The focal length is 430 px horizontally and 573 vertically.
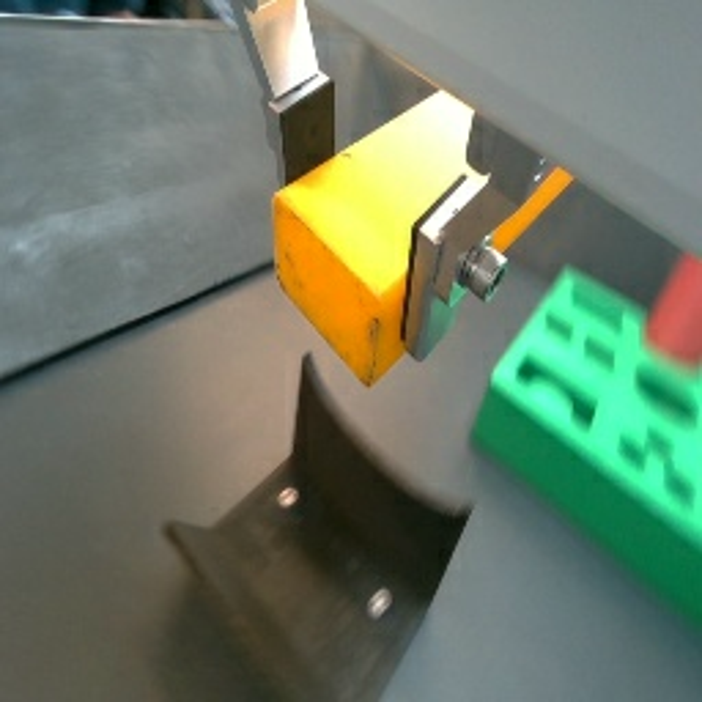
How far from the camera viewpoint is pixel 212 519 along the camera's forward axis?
0.272 metres

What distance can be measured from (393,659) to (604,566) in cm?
17.8

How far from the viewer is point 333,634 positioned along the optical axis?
9.25 inches

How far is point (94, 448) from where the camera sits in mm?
286

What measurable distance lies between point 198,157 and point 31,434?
0.247 metres

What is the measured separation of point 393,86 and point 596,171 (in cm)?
66.1

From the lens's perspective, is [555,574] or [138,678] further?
[555,574]

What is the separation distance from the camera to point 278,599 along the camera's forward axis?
24.1cm

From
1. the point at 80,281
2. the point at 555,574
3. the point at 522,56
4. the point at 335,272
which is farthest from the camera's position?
the point at 80,281

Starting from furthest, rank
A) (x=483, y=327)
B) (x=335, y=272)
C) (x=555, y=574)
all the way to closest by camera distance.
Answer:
(x=483, y=327), (x=555, y=574), (x=335, y=272)

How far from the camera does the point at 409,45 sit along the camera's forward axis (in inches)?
2.98

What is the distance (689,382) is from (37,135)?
588mm

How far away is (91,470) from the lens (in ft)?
0.905

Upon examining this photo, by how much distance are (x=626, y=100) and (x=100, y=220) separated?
392 millimetres

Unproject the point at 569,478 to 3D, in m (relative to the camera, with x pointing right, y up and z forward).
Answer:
(0.169, -0.072, 0.318)

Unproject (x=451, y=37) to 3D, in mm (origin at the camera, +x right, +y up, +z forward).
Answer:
(18, 39, 70)

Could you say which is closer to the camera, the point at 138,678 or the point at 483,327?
the point at 138,678

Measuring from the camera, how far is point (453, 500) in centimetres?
31.9

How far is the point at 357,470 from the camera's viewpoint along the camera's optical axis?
26.4 centimetres

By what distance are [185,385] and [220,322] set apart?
71 mm

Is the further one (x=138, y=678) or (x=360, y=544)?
(x=360, y=544)

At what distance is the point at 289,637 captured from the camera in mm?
230

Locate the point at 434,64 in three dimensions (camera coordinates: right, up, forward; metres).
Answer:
(0.016, 0.037, 0.074)
